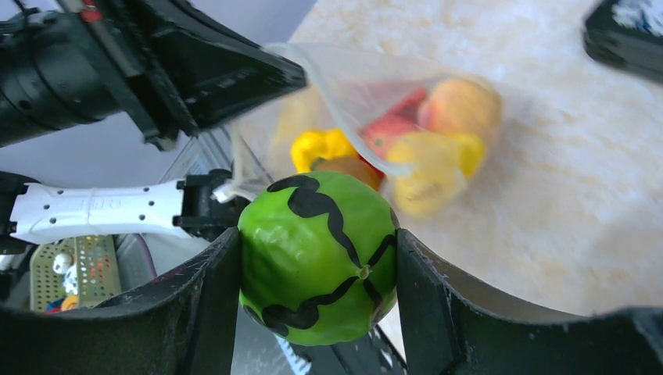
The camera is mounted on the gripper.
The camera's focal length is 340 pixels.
| estimated 3D distance, the spot at pixel (611, 240) to the spot at pixel (550, 191) | 6.5 centimetres. |
| the spot at pixel (506, 44) camera distance | 39.5 centimetres. |
| deeper object, the spot at pixel (428, 228) vs the spot at pixel (149, 241) | The spot at pixel (149, 241). |
